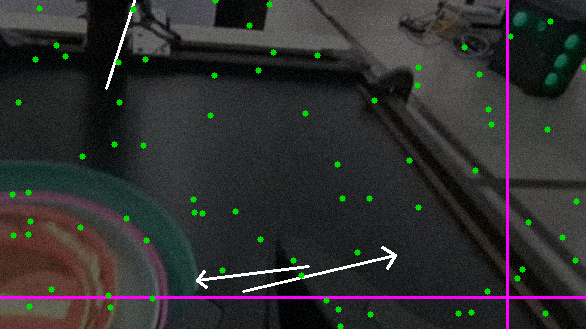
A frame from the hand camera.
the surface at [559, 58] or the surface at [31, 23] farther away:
The surface at [559, 58].
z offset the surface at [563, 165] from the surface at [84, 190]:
7.6 feet.
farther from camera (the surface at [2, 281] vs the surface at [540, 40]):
The surface at [540, 40].
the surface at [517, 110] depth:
10.3 feet.
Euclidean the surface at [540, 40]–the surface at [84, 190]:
11.7 feet.
